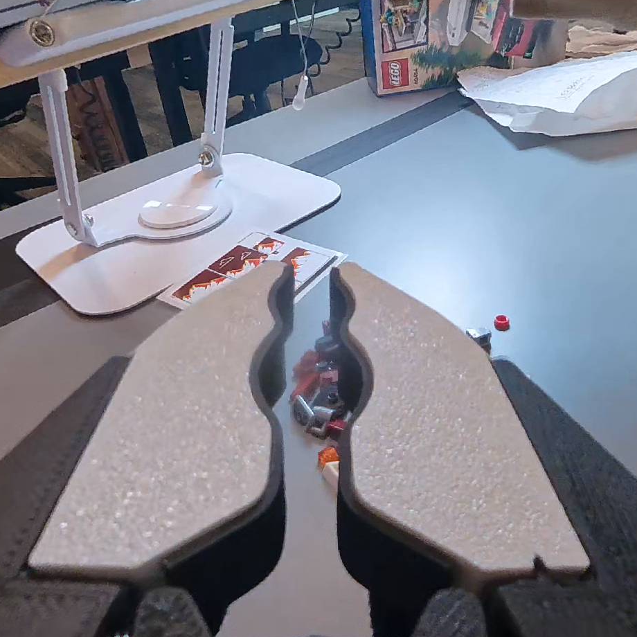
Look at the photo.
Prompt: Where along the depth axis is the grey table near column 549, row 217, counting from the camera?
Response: 15.0 inches.

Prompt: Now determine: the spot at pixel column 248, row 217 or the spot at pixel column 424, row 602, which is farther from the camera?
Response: The spot at pixel column 248, row 217.

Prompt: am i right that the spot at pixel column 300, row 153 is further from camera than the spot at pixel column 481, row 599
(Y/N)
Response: Y.

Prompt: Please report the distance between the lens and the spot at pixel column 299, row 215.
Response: 16.6 inches.

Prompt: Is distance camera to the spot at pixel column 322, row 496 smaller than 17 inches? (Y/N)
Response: Y.

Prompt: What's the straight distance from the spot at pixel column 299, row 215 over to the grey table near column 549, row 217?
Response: 7.0 inches.

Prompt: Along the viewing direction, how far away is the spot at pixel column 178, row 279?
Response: 14.5 inches.

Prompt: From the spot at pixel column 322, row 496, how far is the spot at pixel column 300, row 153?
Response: 15.1 inches.

